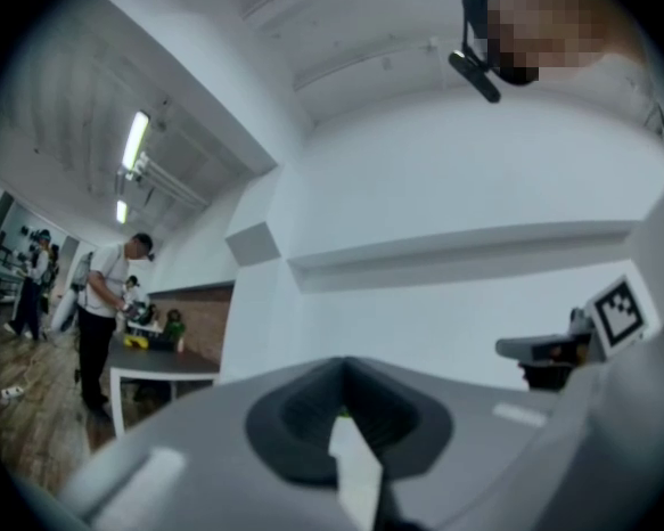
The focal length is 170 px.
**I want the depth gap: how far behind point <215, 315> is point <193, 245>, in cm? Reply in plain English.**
Point <193, 245> is farther from the camera than point <215, 315> by 68 cm.

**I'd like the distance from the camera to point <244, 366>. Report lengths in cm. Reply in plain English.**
Seen from the camera, point <244, 366> lies at a depth of 73 cm.

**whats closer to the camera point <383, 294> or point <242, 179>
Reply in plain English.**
From the camera's viewpoint, the closer of point <383, 294> and point <242, 179> is point <383, 294>.

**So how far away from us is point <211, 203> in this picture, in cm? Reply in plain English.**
Relative to the camera, point <211, 203> sits at a depth of 239 cm.

